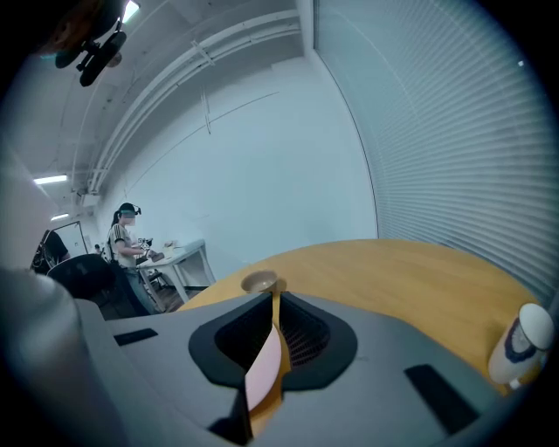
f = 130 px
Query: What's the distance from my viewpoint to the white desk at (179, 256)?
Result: 1170 mm
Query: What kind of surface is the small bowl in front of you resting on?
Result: It is on a light wood-coloured tabletop with a curved edge.
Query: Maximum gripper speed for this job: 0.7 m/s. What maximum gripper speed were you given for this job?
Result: 0.7 m/s
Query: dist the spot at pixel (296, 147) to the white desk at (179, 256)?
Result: 1608 mm
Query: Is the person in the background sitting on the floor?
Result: No, the person is standing at a desk.
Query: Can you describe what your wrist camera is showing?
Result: My gripper is facing a light wood table with a small bowl and a white cup on it, while a person in a cap stands at a white desk in the background of a white-walled room.
